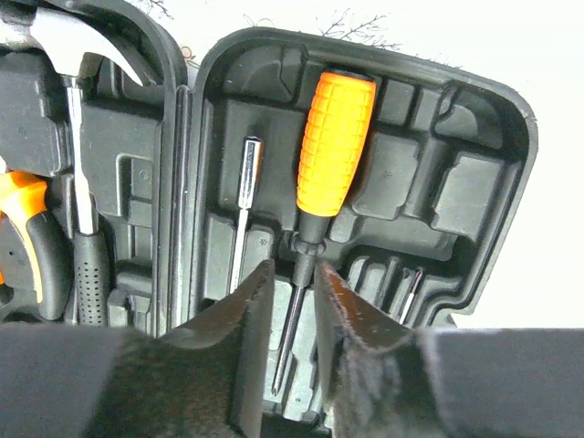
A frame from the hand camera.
Tell me the distance between the surface at x=319, y=211 and the surface at x=105, y=210. In cm, please. Just the number.
10.7

Work out how far the surface at x=212, y=147 is from the surface at x=88, y=341. In cm, please. Just the number.
13.3

Tell me how far into the scene the surface at x=224, y=394 sits, measured from the camera. In cm, please. Just the number.
5.6

Please tell me whether the surface at x=319, y=211 or the surface at x=88, y=341 is farther from the camera.
surface at x=319, y=211

Along the viewing direction, how far away is the surface at x=105, y=210? In cm, please. Just the number.
17.7

How far would I have to move to get from the surface at x=461, y=188 to the surface at x=224, y=394 in a straight line? In cm, please. Just the number.
13.7

From this vantage point, how far off is the surface at x=461, y=188? In cm, please. Just the number.
15.6

Checking: how far is the surface at x=212, y=147 from my camera right now? In cm, please. Just the number.
15.7

